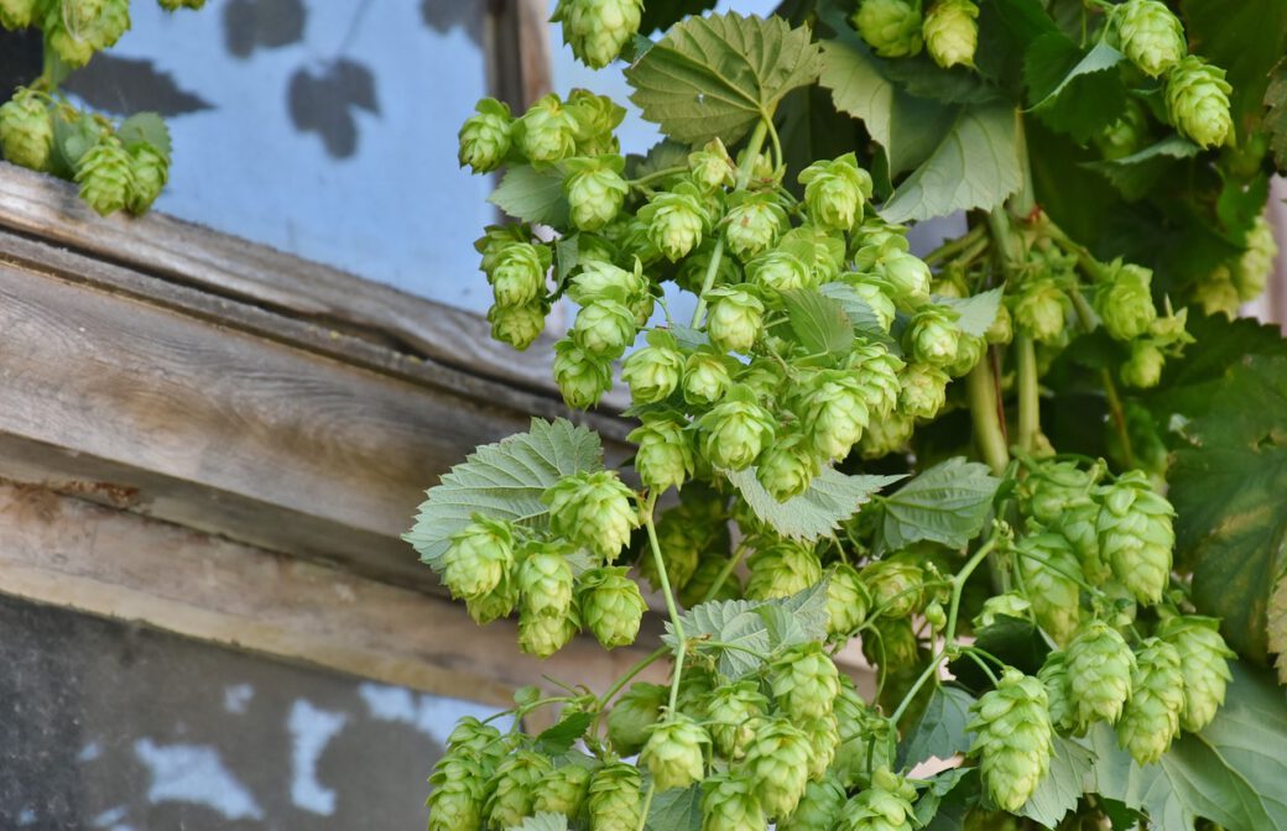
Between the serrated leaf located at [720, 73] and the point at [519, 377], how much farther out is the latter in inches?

With the serrated leaf located at [720, 73] set to zero depth, the point at [519, 377] sits at 5.3 inches.

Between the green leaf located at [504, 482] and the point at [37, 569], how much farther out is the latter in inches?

With the green leaf located at [504, 482] set to zero depth, the point at [37, 569] sits at 4.9 inches.

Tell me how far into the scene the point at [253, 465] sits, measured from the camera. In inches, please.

The depth at the point at [253, 465] is 31.9 inches.

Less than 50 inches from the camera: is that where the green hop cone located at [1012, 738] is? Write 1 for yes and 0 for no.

1

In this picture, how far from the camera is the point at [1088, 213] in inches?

The camera is separated from the point at [1088, 213] by 33.8 inches.

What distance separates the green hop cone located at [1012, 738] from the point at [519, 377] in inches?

The point at [519, 377] lies at a distance from the green hop cone located at [1012, 738] of about 11.1 inches.

